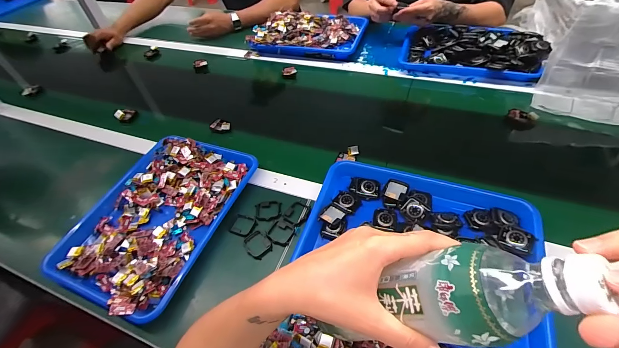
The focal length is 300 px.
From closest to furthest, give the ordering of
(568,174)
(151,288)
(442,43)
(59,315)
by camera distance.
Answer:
1. (151,288)
2. (442,43)
3. (59,315)
4. (568,174)

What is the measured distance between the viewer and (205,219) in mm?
531

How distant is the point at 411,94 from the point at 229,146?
481 mm

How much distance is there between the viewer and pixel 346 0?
3.591 ft

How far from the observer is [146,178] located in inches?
23.81

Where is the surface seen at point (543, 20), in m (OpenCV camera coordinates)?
(0.579, -0.379, 0.741)

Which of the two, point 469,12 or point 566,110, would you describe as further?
point 469,12

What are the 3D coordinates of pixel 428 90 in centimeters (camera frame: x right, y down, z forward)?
(30.2, -21.1, 75.7)

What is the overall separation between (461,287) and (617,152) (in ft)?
6.598

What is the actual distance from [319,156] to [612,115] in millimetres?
651

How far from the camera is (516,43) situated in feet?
2.392

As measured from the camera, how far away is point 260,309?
9.84 inches

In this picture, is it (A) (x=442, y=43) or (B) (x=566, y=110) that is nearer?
(B) (x=566, y=110)

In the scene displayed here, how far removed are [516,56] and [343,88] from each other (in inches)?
16.53

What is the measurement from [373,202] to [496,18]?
0.765 meters

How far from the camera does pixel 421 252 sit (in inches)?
8.95

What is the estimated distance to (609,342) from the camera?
0.137 m

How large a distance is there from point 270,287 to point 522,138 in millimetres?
857

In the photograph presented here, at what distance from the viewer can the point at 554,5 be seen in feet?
2.270

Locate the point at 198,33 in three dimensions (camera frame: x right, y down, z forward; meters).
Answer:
(-0.409, -0.518, 1.103)

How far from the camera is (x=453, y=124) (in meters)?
1.227

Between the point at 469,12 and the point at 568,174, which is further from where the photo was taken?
the point at 568,174

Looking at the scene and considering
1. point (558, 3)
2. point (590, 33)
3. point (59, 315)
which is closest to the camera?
point (590, 33)
